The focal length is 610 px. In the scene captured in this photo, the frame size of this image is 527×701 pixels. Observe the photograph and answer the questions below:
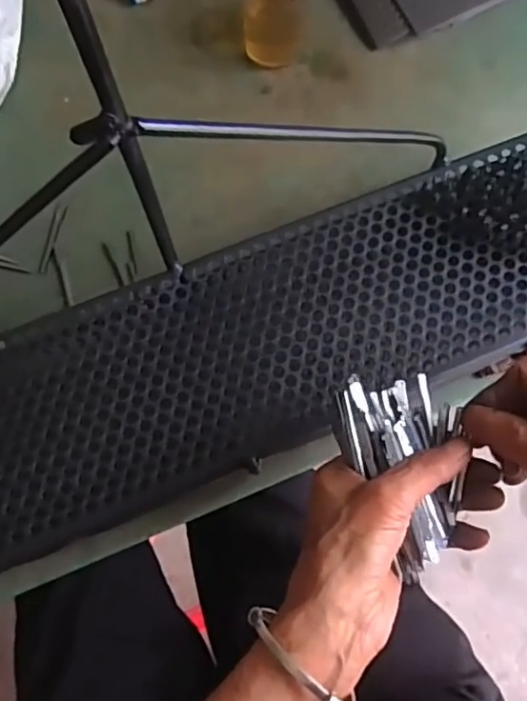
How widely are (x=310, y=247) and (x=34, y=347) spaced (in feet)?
0.67

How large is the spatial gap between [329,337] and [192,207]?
0.19m

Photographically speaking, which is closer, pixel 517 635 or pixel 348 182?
pixel 348 182

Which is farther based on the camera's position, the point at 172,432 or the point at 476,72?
the point at 476,72

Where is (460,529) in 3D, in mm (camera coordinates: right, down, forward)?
(110, 99, 338)

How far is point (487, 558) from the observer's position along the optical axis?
101.4 cm

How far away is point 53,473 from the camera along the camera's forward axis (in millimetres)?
400

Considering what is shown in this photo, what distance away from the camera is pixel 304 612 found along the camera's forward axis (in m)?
0.28

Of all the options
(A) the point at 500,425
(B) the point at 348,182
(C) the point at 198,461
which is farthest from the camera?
(B) the point at 348,182

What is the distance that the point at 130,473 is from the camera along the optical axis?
39.7 centimetres

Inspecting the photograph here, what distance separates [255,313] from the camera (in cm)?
42.4

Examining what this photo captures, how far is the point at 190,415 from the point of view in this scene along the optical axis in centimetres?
40.9

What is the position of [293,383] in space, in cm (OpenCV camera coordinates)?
(2.1, 2.2, 40.8)

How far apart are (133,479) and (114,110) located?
22.8 cm

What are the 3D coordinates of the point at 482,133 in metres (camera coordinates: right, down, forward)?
(0.199, -0.197, 0.540)

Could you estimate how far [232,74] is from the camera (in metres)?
0.56

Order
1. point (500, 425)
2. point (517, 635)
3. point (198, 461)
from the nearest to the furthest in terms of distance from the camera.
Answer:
point (500, 425), point (198, 461), point (517, 635)

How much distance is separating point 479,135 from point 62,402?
42.3 centimetres

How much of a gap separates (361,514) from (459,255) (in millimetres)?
214

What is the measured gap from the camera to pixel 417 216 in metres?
0.44

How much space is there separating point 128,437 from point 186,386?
51mm

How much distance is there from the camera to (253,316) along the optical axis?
423mm

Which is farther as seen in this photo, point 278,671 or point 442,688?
point 442,688
